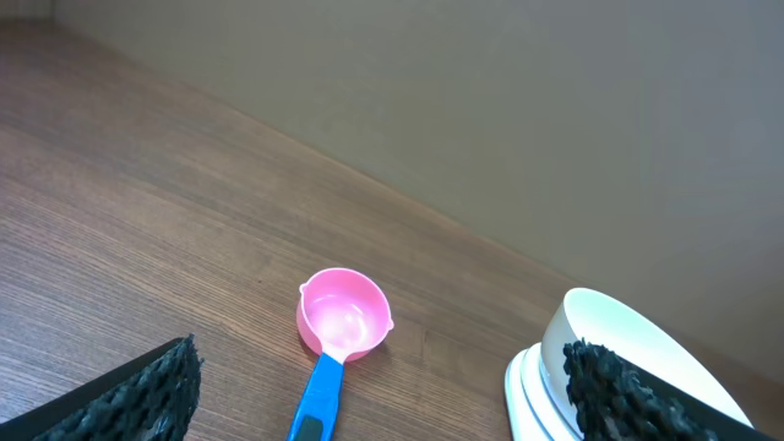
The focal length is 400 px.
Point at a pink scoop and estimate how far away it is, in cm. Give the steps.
Position in the image: (344, 316)
Edges: (312, 275), (369, 351)
Size in the image = sqrt((369 - 312)^2 + (351 - 275)^2) = 95 px
Real size: about 7.5 cm
Depth = focal length * real size / size in the image = 400 * 7.5 / 95 = 31.6 cm
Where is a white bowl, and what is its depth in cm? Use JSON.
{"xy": [594, 319], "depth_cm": 38.7}
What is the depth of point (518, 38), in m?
0.523
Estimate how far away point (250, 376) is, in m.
0.264
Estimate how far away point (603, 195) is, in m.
0.602
